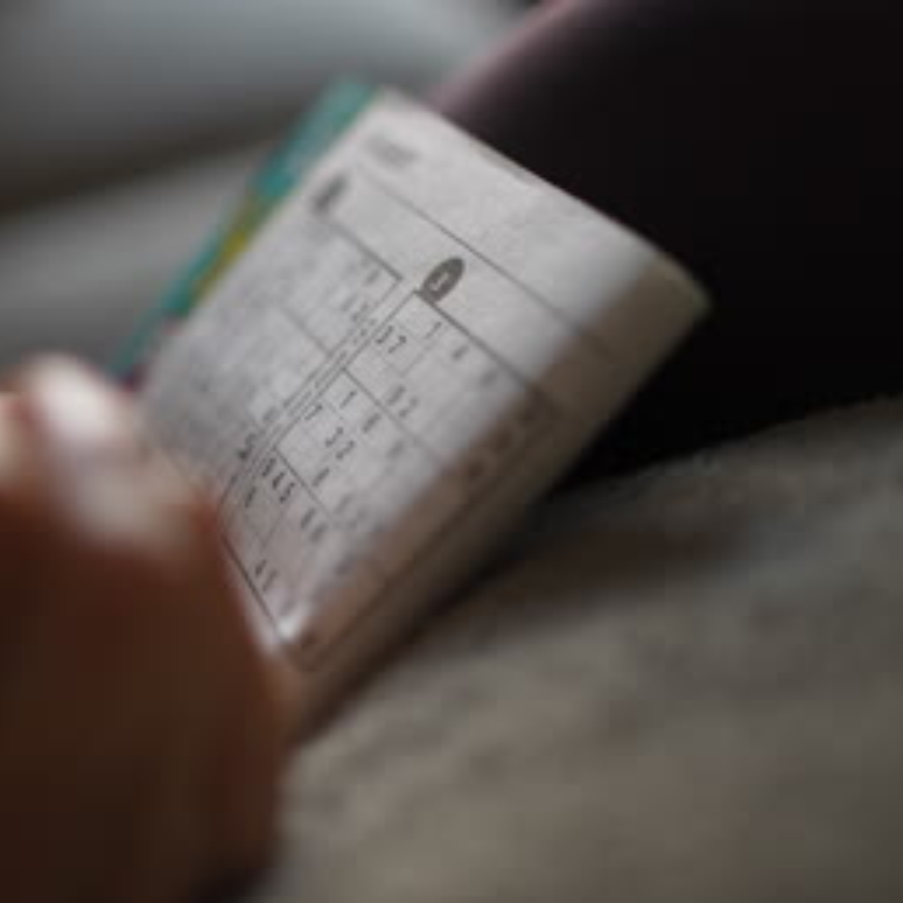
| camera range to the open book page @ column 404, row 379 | 0.583 meters |
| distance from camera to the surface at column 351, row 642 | 0.558 meters |
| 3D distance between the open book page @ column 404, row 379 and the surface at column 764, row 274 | 0.105 meters |
